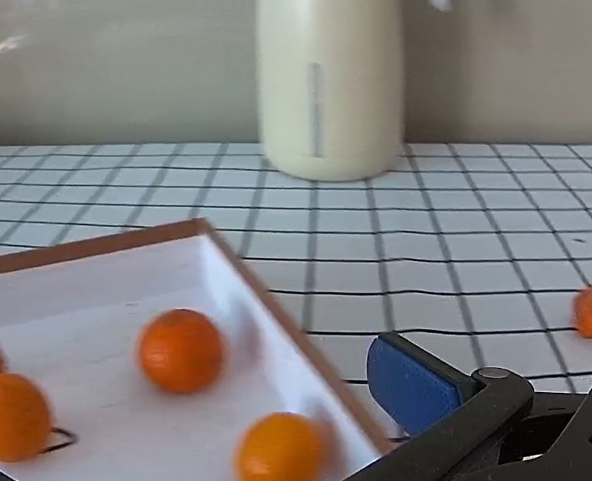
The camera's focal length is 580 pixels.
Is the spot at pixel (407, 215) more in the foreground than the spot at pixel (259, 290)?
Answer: No
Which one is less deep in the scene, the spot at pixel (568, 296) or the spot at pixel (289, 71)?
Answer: The spot at pixel (568, 296)
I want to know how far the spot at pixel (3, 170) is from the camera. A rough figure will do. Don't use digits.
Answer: Fifty-five centimetres
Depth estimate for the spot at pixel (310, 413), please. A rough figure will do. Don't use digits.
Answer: Twenty-four centimetres
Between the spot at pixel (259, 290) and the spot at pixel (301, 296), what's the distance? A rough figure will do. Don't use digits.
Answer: Eight centimetres
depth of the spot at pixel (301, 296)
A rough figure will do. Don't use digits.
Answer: Thirty-six centimetres
